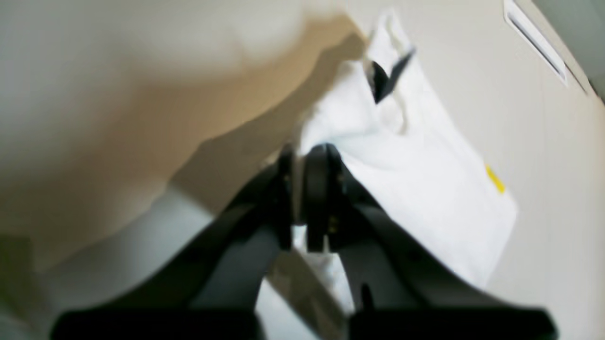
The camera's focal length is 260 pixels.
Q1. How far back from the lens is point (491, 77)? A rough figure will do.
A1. approx. 35 cm

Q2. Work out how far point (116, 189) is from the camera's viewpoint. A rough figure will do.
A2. approx. 15 cm

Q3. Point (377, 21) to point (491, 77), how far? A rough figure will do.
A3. approx. 20 cm

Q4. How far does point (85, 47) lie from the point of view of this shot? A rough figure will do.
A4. approx. 15 cm

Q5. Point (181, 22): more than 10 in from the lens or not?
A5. nope

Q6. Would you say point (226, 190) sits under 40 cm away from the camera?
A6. yep

